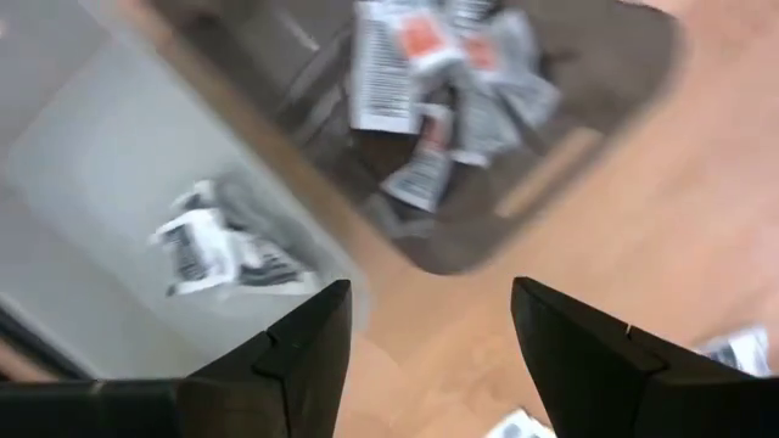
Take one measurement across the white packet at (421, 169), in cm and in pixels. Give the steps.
Physical size ≈ 5.7 cm
Edge pixels: (406, 202), (450, 110)
Size in the image = √((450 - 406)² + (202 - 110)²) = 102 px
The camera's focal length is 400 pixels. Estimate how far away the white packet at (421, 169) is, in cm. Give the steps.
Distance = focal length × physical size / size in the image = 400 × 5.7 / 102 = 22.4 cm
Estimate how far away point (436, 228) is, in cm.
24.1
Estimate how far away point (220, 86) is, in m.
0.215
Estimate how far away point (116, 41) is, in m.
0.205
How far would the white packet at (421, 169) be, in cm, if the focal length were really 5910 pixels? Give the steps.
Distance = focal length × physical size / size in the image = 5910 × 5.7 / 102 = 330.3 cm
